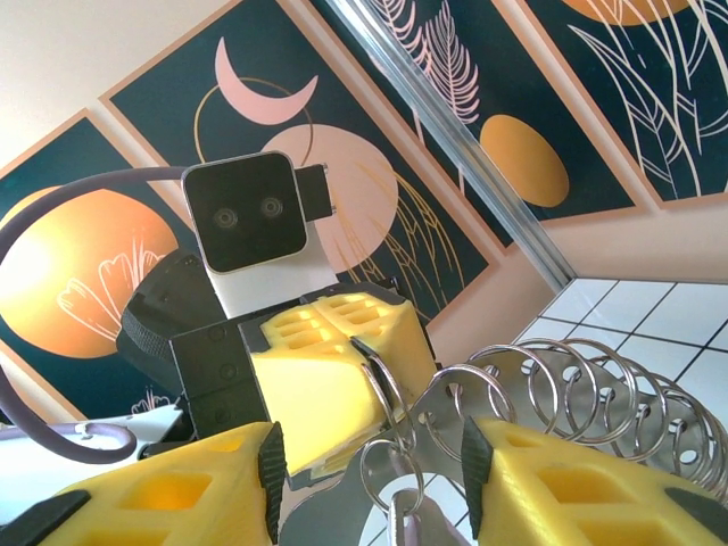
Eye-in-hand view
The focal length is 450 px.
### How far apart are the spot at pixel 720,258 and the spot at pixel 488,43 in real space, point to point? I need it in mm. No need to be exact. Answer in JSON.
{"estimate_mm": 400}

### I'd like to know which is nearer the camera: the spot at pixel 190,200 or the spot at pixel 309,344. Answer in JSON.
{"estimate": "spot at pixel 309,344"}

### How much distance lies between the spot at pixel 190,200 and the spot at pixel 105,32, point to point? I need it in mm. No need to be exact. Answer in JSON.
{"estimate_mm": 687}

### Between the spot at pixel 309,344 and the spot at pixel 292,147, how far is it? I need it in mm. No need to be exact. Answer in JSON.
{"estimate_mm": 665}

